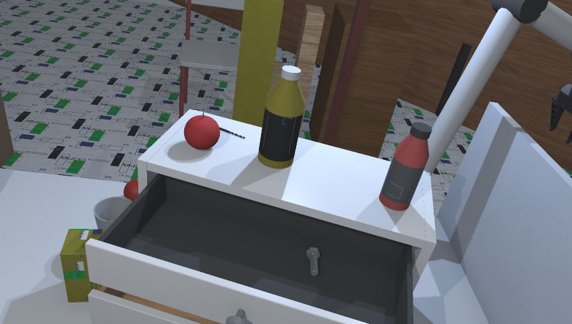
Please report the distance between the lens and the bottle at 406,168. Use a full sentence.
The distance between the camera and the bottle at 406,168 comes out to 26 inches.
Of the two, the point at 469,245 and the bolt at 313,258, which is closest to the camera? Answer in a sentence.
Of the point at 469,245 and the bolt at 313,258, the lower depth value goes to the bolt at 313,258.
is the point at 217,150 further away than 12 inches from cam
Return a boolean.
true
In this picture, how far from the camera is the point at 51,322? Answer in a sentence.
In this image, the depth of the point at 51,322 is roughly 30 inches.
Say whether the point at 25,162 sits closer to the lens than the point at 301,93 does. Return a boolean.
false
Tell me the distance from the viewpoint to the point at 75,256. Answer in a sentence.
The camera sees the point at 75,256 at a depth of 29 inches.
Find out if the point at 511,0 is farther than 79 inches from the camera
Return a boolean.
false
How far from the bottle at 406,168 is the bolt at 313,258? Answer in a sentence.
The bolt at 313,258 and the bottle at 406,168 are 8 inches apart.
